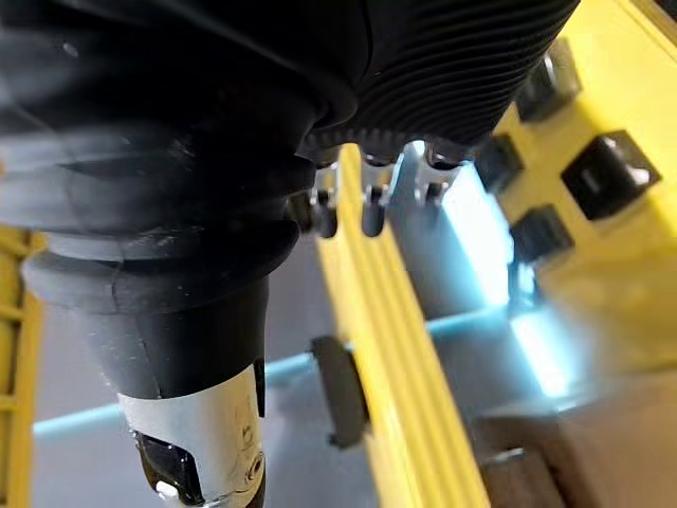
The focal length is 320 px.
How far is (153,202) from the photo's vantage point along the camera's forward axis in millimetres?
45

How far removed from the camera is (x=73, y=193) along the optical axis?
0.043 meters

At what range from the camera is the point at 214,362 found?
61mm

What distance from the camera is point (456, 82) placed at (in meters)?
0.071

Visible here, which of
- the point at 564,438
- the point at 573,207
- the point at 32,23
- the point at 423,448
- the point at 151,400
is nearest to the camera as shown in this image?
the point at 32,23

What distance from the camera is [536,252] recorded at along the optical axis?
66.7 cm

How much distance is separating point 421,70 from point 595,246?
638mm

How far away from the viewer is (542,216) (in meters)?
0.630

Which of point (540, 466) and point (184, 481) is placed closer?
point (184, 481)

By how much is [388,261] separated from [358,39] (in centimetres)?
28.8

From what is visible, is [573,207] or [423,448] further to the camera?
[573,207]

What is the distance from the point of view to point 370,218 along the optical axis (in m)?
0.186

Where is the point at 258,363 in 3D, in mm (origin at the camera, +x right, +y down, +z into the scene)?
(-16, 21, 71)

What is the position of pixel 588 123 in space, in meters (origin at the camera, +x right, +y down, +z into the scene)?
(0.409, -0.230, 0.503)

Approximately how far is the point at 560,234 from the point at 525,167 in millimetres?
150

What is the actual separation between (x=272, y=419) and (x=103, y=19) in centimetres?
106.4

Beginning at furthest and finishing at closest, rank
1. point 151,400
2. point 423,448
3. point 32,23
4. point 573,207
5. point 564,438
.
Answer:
1. point 573,207
2. point 564,438
3. point 423,448
4. point 151,400
5. point 32,23

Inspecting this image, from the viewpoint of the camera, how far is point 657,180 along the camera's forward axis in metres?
0.429

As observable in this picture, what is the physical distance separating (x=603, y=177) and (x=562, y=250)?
15.3 cm

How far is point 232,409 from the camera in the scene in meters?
0.069

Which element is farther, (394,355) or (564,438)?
(564,438)

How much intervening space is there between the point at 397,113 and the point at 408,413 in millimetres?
252

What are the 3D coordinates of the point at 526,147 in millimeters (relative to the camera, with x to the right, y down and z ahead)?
(386, -238, 629)
